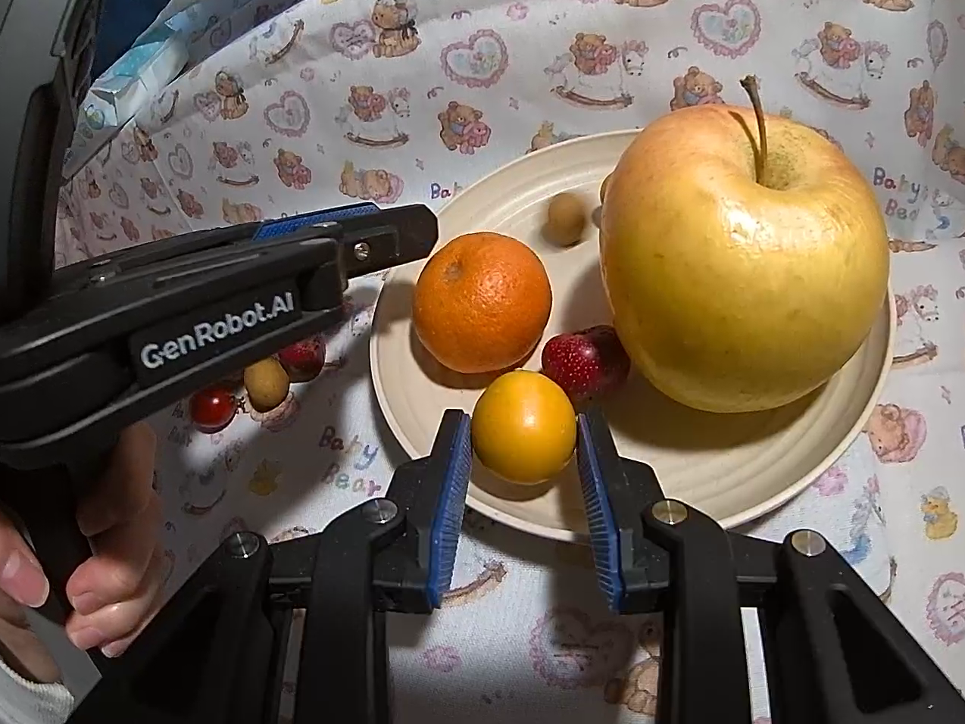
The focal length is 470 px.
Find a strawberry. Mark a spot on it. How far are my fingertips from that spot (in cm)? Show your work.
Where the fingertips would meet: pixel (527, 431), depth: about 12.9 cm
Strawberry: pixel (585, 365), depth: about 13.8 cm
Forward = object depth - fingertip depth = 13.8 - 12.9 = 0.9 cm
Right of the fingertips: about 1.7 cm
Down from the fingertips: about -1.8 cm
Distance = sqrt(forward^2 + right^2 + down^2) = sqrt(0.9^2 + 1.7^2 + (-1.8)^2) = 2.6 cm
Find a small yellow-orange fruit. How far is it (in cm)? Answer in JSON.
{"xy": [524, 425], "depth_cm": 11.3}
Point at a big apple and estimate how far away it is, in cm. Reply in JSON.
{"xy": [744, 255], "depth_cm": 9.2}
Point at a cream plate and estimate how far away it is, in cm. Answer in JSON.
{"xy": [751, 467], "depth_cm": 12.0}
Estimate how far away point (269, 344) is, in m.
0.079
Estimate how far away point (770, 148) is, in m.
0.110
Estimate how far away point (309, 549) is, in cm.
6.9
